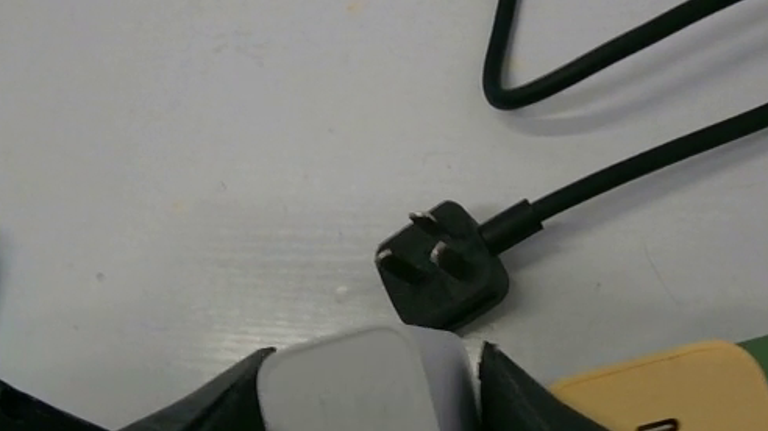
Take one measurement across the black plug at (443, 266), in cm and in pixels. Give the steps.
True size ≈ 5.2 cm
Endpoints: (388, 294), (538, 219)
Size in the image = √((538 − 388)² + (294 − 219)²) = 168 px
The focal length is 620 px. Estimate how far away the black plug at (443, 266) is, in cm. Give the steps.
Distance from the camera = focal length × true size / size in the image = 620 × 5.2 / 168 = 19.2 cm
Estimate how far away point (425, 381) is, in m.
0.10
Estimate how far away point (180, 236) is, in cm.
24.7
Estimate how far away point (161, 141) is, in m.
0.26
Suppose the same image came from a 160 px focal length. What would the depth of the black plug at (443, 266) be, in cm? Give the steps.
Distance from the camera = focal length × true size / size in the image = 160 × 5.2 / 168 = 5.0 cm
